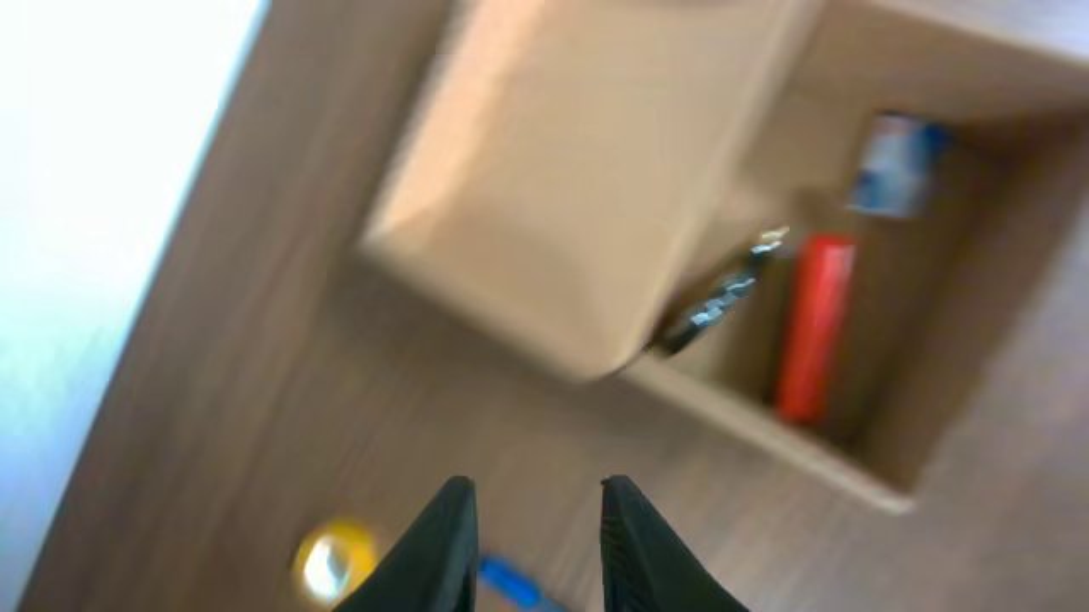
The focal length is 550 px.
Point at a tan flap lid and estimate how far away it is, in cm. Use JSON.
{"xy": [596, 104], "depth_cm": 27.5}
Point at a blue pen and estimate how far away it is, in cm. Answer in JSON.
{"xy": [501, 577], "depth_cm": 38.1}
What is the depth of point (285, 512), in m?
0.426
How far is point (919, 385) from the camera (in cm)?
27.4
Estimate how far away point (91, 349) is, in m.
0.444
